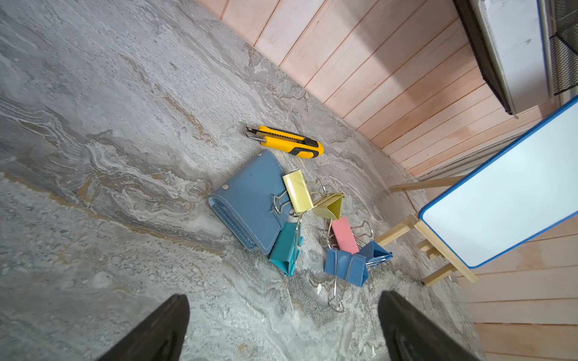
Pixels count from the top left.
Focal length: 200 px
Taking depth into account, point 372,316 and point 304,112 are 341mm apart.
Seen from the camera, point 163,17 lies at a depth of 261mm.
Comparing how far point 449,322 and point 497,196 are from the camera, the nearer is point 497,196.
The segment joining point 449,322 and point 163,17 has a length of 754mm.
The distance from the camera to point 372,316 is 296mm.
